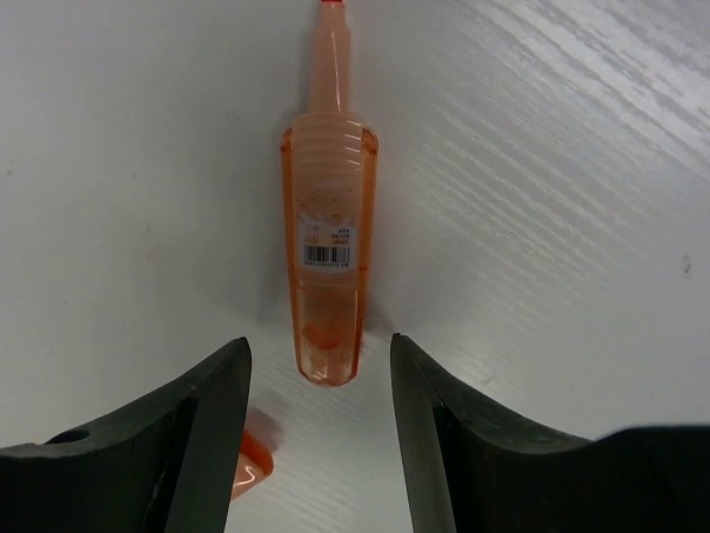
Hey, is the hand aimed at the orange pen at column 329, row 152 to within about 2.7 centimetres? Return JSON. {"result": false}
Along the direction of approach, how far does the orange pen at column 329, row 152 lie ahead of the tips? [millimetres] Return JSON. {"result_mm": 26}
